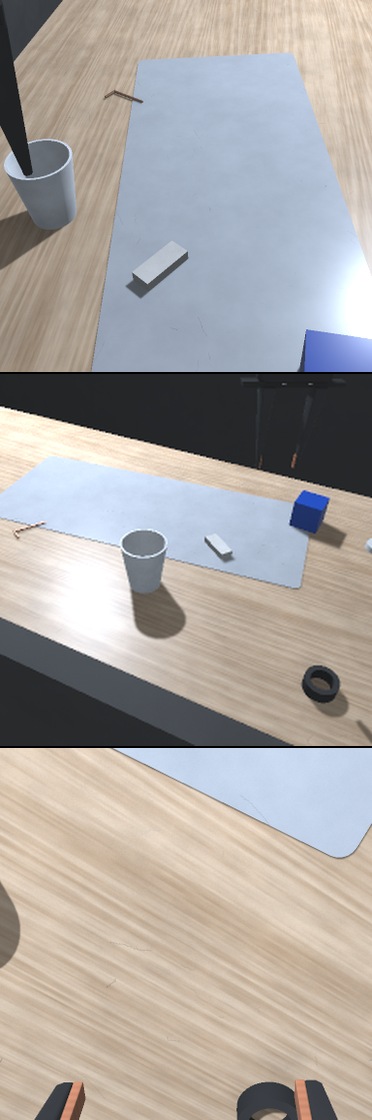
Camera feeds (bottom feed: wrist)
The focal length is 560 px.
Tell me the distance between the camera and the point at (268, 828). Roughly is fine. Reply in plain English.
The distance between the camera and the point at (268, 828) comes out to 0.33m.
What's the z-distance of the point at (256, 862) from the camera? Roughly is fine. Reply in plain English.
From the lens, the point at (256, 862) is about 0.34m away.
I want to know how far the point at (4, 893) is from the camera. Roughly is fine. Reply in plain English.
The point at (4, 893) has a depth from the camera of 0.36m.
